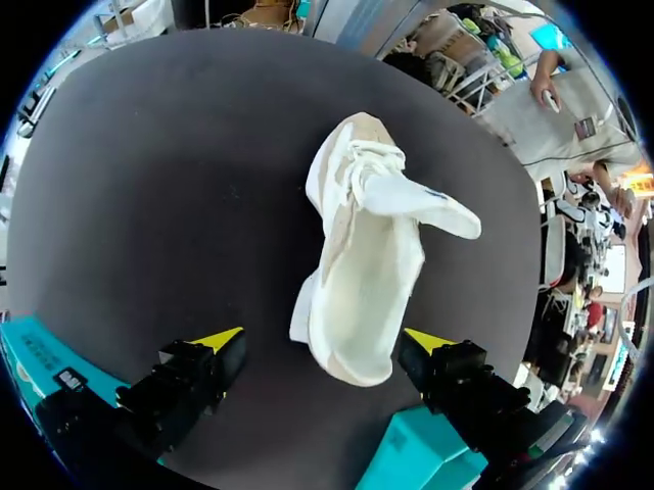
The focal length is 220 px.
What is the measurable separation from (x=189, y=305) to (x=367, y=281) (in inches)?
7.78

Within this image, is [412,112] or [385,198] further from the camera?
[412,112]

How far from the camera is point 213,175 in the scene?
0.219 m

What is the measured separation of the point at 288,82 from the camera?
245 mm

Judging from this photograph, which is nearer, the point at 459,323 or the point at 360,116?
the point at 360,116

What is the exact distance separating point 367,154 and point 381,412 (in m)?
0.367

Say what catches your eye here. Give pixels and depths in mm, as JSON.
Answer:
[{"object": "tongue", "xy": [421, 202], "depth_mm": 99}]

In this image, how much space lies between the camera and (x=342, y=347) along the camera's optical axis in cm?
15.8

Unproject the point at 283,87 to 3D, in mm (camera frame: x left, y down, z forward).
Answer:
(59, -236, 243)

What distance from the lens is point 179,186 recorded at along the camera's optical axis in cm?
20.7

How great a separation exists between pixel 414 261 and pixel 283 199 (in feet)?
0.520

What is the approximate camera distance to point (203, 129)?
214 mm

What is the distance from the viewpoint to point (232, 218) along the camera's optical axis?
0.226 m

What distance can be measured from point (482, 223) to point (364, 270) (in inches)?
13.04

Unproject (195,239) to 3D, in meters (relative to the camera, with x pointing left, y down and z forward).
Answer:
(0.146, -0.012, 0.213)

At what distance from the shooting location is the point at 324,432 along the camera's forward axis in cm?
24.5

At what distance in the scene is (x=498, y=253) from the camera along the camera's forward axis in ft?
1.179

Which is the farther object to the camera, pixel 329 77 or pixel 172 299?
pixel 329 77
